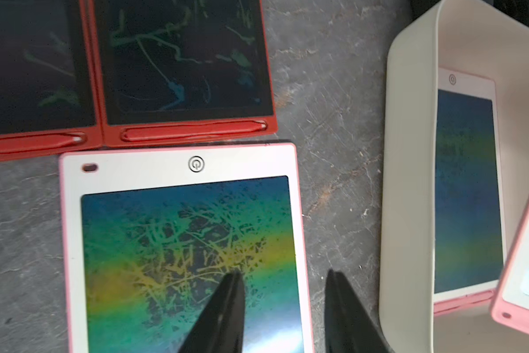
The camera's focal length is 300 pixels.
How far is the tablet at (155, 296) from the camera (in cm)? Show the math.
Real size ~ 19.3 cm
Opposite edges: (67, 301), (307, 289)
Apparent size = sqrt((307 - 67)**2 + (301 - 289)**2) = 240 px
Depth = focal length * real size / apparent size = 300 * 19.3 / 240 = 24.1 cm
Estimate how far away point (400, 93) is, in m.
0.33
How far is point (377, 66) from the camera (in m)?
0.38
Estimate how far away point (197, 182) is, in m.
0.26
